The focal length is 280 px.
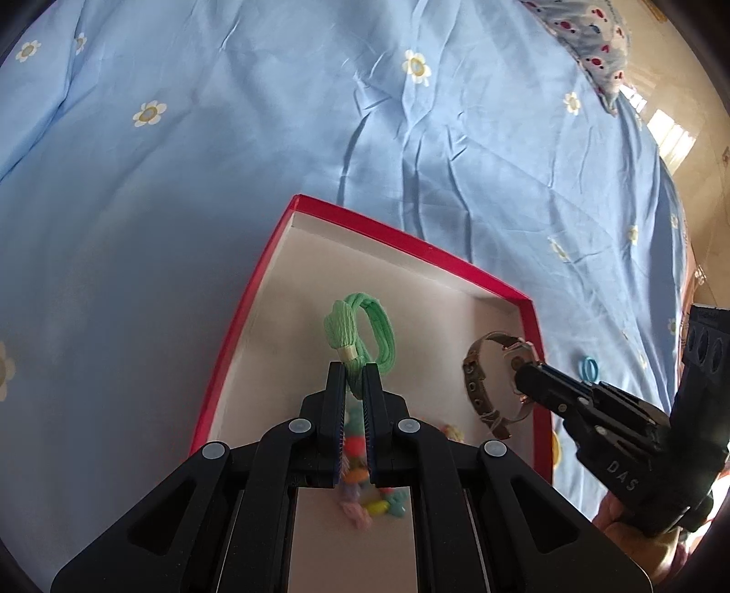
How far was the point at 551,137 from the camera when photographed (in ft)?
1.042

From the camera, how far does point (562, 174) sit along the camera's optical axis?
0.343m

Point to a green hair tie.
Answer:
(365, 331)

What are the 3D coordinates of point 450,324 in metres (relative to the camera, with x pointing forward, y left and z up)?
(0.192, -0.070, -0.017)

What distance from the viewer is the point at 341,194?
0.838 feet

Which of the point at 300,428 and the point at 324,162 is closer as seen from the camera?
the point at 300,428

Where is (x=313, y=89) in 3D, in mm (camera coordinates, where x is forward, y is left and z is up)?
(251, 43, 238)

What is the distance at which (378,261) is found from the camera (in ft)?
0.628

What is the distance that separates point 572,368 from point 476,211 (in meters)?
0.206

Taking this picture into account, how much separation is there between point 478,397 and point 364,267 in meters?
0.109

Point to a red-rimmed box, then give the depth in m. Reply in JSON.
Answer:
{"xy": [256, 292], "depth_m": 0.133}

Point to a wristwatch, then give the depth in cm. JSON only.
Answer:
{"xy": [484, 379], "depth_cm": 14.5}

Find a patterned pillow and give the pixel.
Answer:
[589,46]

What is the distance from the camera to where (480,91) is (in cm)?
28.0

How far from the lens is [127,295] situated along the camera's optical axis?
5.42 inches

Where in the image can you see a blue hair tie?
[589,368]

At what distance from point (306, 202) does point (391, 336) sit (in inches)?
3.80

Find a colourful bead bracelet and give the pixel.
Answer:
[365,497]

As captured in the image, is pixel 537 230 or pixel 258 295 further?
pixel 537 230

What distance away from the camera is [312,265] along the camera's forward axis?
172mm

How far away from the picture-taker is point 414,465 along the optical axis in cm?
6.3

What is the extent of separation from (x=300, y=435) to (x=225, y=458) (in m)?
0.022

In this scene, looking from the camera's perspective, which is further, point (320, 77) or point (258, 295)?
point (320, 77)
